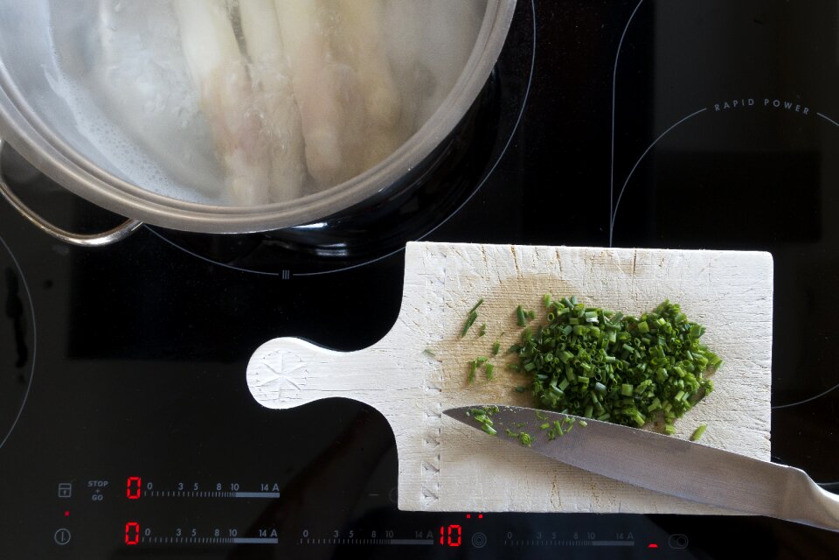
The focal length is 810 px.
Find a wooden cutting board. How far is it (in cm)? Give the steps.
Pixel: (505, 286)
Opposite edges: (260, 400), (767, 334)
Span in the image = sqrt((767 - 260)^2 + (400 - 334)^2) = 511 px
Physical span: about 24.5 cm
Depth = focal length * physical span / span in the image = 810 * 24.5 / 511 = 38.8 cm
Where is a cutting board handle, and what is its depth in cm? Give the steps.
Pixel: (335, 374)
Opposite edges: (247, 374), (438, 384)
Span in the image = sqrt((438 - 247)^2 + (384 - 374)^2) = 191 px
Physical span: about 8.9 cm
Depth = focal length * physical span / span in the image = 810 * 8.9 / 191 = 37.7 cm
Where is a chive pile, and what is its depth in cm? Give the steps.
Pixel: (614, 363)
Opposite edges: (511, 349), (714, 370)
Span in the image = sqrt((714 - 511)^2 + (370 - 349)^2) = 204 px
Physical span: about 9.6 cm
Depth = focal length * physical span / span in the image = 810 * 9.6 / 204 = 38.1 cm
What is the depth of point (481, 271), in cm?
39.0
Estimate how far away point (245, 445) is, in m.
0.400
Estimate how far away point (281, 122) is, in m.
0.378
